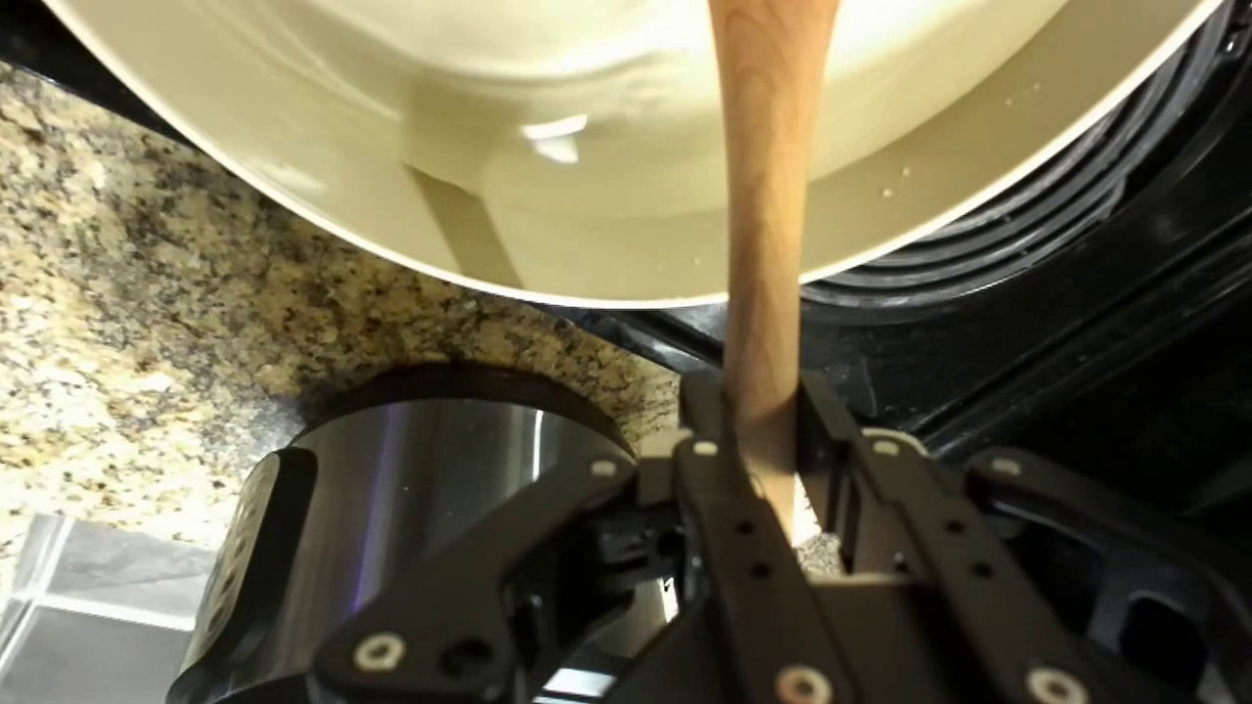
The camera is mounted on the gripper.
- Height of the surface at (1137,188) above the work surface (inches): 2
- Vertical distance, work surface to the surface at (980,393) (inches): 2
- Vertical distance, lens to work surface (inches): 11
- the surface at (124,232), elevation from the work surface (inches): 0
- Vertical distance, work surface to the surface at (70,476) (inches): 0
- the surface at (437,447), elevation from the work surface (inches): 3
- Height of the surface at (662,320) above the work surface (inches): 2
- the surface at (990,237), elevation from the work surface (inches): 3
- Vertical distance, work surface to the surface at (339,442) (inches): 2
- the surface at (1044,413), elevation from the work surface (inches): 3
